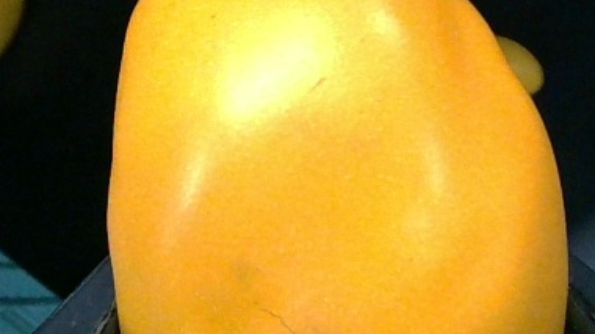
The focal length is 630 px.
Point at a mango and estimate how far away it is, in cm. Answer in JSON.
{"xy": [335, 201], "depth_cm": 6.5}
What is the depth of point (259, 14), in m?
0.07
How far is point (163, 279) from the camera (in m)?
0.07
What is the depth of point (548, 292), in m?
0.07
